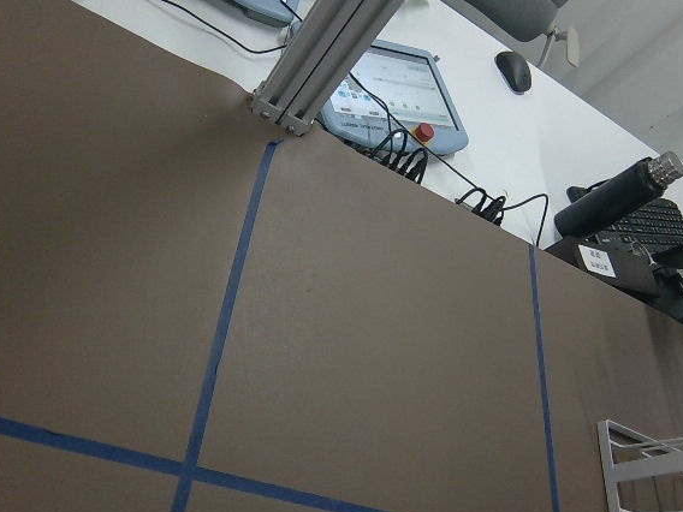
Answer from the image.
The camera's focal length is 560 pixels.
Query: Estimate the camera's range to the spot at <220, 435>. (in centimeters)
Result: Its depth is about 43.9cm.
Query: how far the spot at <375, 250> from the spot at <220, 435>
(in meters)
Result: Estimated: 0.267m.
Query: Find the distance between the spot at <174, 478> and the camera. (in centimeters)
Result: Around 40.7cm.
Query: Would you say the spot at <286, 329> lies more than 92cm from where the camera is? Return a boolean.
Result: False
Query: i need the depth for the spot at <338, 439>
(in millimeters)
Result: Maybe 490mm.
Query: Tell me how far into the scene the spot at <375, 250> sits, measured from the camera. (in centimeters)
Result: Somewhere near 61.9cm.
